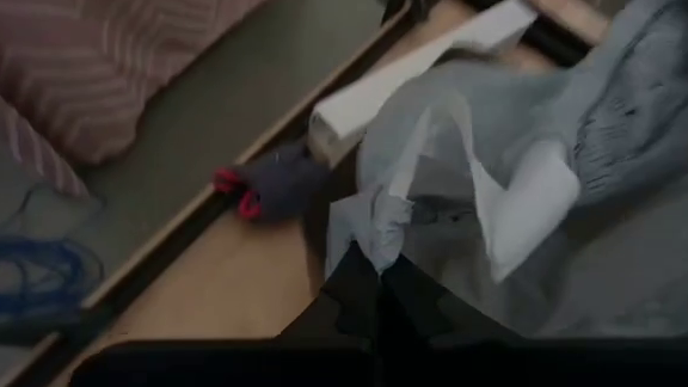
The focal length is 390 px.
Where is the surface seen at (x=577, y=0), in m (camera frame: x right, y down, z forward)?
(0.429, -0.355, 0.703)

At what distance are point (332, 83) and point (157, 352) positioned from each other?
1.645 ft

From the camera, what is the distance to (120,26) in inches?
36.34

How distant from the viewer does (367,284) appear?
0.253 ft

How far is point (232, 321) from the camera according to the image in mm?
377

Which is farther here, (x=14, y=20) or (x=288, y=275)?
(x=14, y=20)

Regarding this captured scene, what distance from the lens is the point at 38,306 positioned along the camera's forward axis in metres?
0.964

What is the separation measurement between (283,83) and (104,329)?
114.2 centimetres

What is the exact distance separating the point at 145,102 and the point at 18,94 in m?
0.369

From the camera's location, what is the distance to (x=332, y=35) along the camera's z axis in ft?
4.939

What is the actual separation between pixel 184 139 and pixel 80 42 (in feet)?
1.350

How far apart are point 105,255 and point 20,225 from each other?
24.2 centimetres

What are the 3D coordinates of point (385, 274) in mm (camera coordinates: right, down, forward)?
(9, 17, 84)

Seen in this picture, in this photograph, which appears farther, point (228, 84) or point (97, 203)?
point (228, 84)

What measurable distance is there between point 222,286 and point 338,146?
0.197 metres

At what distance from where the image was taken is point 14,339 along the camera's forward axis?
316 millimetres

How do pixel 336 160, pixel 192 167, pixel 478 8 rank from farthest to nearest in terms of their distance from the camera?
pixel 192 167 → pixel 478 8 → pixel 336 160

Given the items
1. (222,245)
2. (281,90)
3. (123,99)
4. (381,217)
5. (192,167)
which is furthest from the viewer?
(281,90)

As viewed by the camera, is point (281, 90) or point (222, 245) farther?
point (281, 90)

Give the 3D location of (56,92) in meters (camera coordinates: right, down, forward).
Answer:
(-0.622, -0.219, 0.820)

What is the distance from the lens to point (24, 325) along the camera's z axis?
0.312 m

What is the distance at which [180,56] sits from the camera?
46.80 inches

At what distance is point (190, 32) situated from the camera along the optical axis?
1.150 meters
